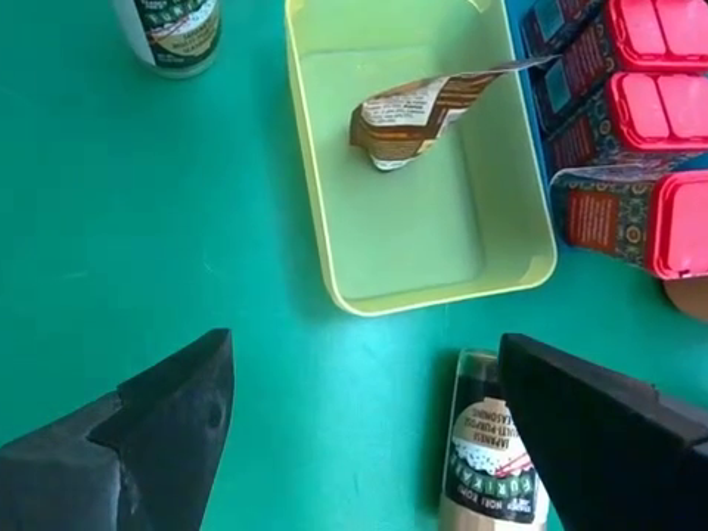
fingertips to the red container seen at (x=685, y=223):
right: 14.5 cm, up: 0.2 cm, forward: 10.4 cm
